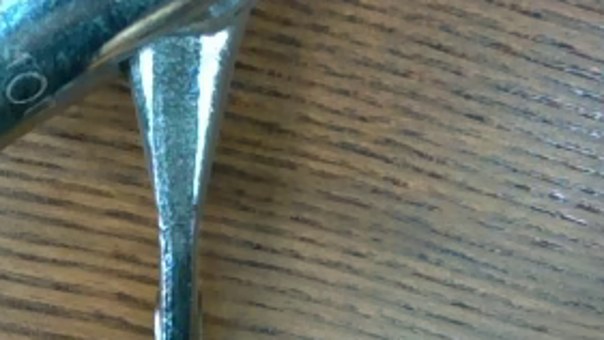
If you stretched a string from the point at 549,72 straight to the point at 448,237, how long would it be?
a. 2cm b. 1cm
a
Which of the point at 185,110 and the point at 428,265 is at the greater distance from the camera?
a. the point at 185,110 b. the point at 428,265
b
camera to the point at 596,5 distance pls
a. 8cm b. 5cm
a
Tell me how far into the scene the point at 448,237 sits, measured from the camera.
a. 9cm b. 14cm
a
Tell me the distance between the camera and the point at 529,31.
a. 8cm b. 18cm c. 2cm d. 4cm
a
